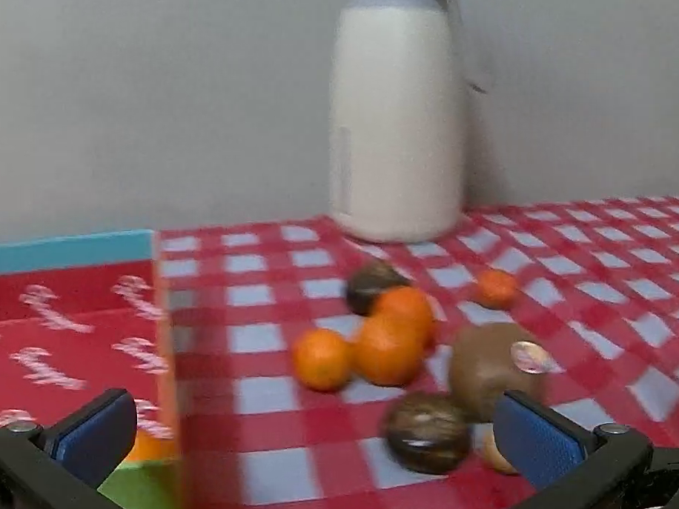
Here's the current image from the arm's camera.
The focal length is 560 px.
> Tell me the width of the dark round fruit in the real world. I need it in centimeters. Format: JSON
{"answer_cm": 3.8}
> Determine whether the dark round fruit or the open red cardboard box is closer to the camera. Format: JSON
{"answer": "dark round fruit"}
